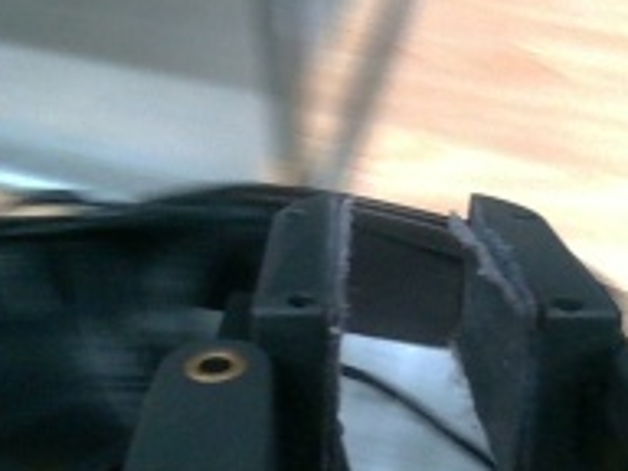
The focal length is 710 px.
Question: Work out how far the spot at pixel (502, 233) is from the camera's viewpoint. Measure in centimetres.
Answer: 9 centimetres

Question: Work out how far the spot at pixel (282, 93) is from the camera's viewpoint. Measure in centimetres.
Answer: 31 centimetres

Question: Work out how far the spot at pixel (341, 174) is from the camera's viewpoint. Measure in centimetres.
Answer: 28 centimetres

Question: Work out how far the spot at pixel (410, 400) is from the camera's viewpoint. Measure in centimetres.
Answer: 22 centimetres

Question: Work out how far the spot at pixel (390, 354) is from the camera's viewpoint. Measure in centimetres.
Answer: 23 centimetres

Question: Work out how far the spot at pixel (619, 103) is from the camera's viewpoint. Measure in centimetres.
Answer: 31 centimetres

